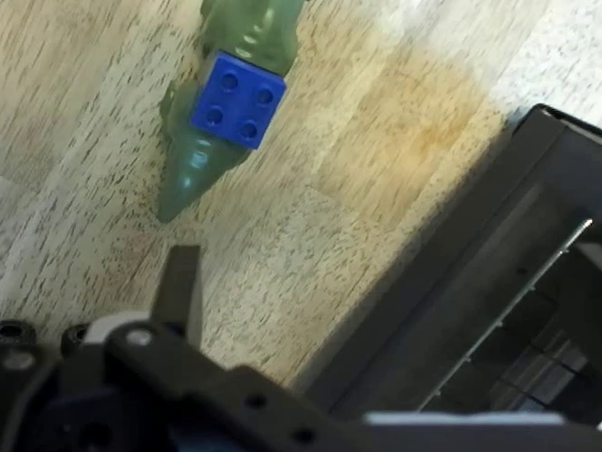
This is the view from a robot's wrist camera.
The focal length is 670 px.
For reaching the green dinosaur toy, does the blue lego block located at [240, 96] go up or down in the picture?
Up
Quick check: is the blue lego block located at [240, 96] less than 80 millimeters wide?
Yes
